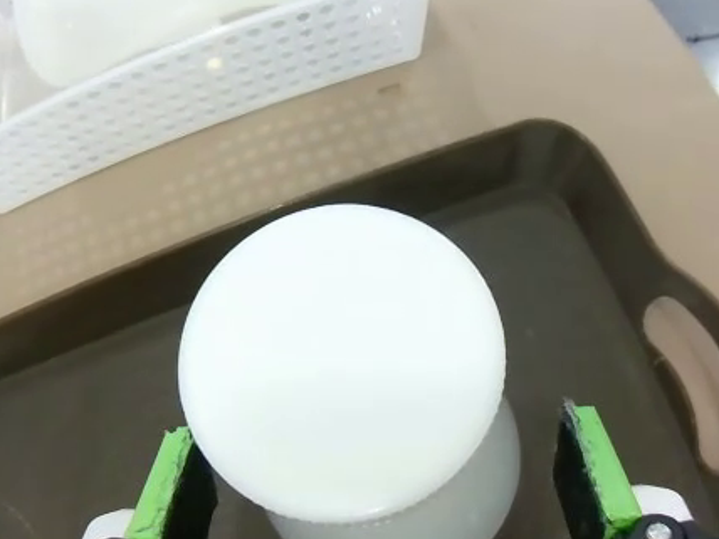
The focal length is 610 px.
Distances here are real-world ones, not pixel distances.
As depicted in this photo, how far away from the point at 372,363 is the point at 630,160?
0.860ft

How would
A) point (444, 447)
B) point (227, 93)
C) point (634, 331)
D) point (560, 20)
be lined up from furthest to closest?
point (560, 20)
point (227, 93)
point (634, 331)
point (444, 447)

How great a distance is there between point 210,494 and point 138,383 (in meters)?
0.158

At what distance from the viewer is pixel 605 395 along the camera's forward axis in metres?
0.250

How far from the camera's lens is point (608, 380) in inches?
9.92

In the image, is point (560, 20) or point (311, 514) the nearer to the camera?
point (311, 514)

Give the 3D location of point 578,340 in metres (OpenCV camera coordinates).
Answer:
(0.098, 0.031, 0.261)

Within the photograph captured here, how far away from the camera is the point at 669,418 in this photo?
241 millimetres

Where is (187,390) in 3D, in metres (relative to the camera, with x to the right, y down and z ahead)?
(-0.027, 0.019, 0.092)

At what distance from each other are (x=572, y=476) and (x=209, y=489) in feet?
0.265

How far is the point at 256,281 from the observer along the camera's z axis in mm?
96

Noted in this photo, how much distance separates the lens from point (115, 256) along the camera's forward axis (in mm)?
303

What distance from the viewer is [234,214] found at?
305 millimetres

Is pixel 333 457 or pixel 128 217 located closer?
pixel 333 457

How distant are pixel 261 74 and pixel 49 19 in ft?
0.414

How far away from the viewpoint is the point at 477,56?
0.331 metres

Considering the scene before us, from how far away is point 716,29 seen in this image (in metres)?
1.403

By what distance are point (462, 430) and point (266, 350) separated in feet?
0.104

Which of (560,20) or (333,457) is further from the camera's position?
(560,20)

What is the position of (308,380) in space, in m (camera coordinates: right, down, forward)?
(-0.008, 0.016, 0.089)

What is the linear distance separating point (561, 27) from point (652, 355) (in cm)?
20.4

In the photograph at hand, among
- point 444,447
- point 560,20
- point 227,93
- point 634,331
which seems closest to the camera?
point 444,447

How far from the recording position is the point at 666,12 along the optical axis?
56.46 inches
